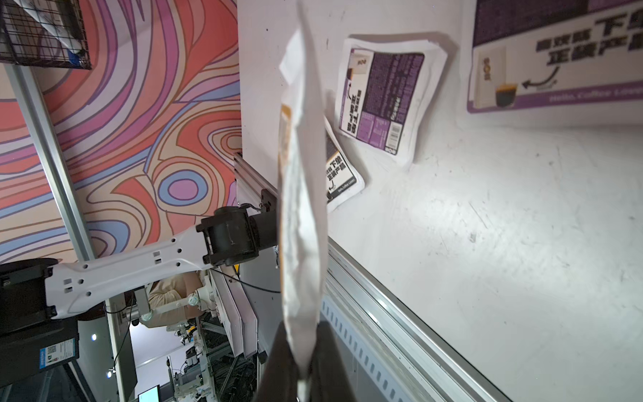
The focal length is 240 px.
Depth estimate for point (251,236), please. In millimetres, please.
416mm
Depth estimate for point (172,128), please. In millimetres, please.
567mm
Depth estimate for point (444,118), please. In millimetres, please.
202mm
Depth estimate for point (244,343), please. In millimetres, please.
751mm
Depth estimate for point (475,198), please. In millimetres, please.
195mm
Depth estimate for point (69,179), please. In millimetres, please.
477mm
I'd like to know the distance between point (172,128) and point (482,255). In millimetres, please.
646mm
